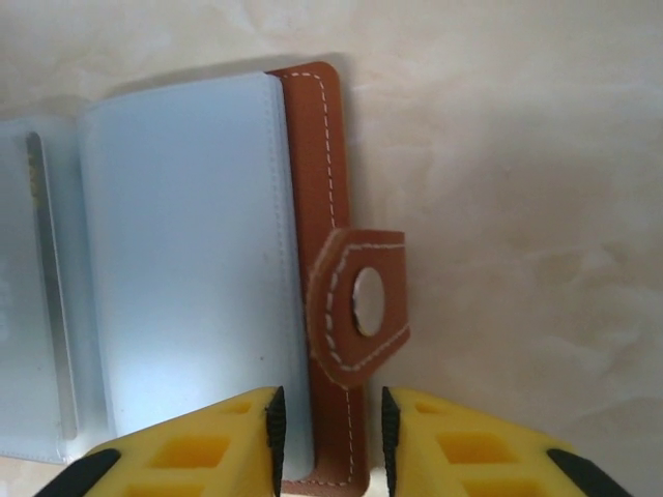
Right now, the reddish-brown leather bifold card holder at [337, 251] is 1.7 in from the gripper tips.
